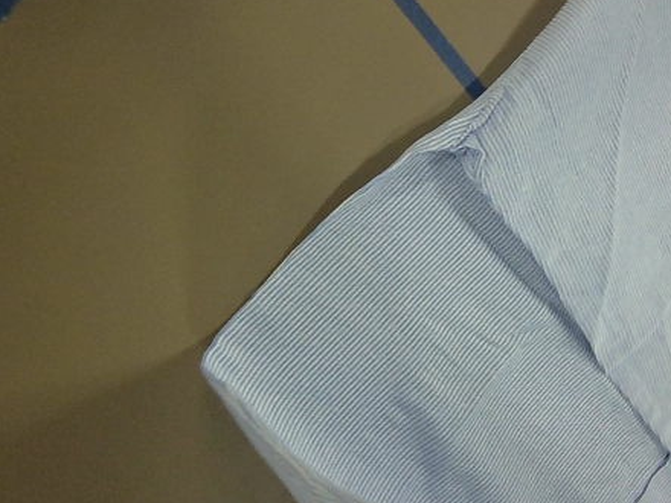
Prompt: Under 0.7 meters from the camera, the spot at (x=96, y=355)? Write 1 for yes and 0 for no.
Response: 1

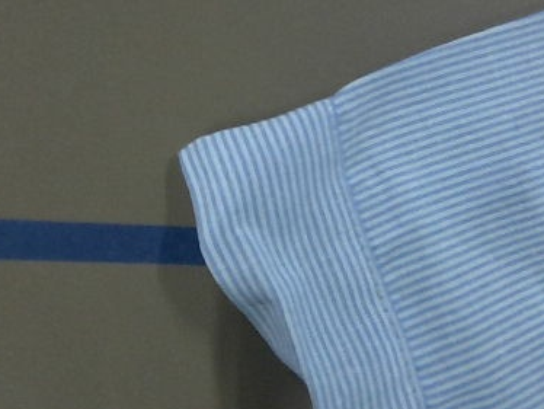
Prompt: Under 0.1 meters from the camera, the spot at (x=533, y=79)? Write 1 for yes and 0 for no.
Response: 0

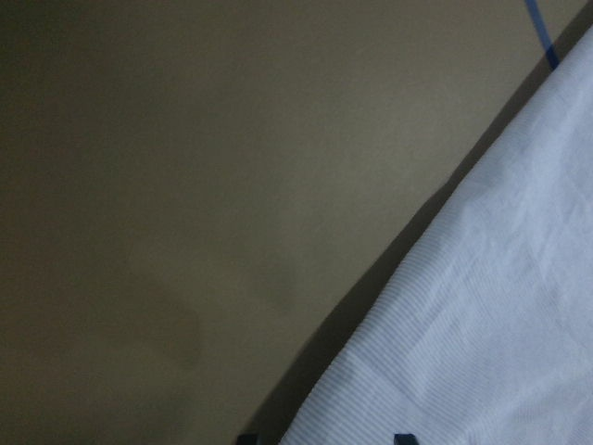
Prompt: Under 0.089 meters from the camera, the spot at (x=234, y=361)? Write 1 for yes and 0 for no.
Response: 0

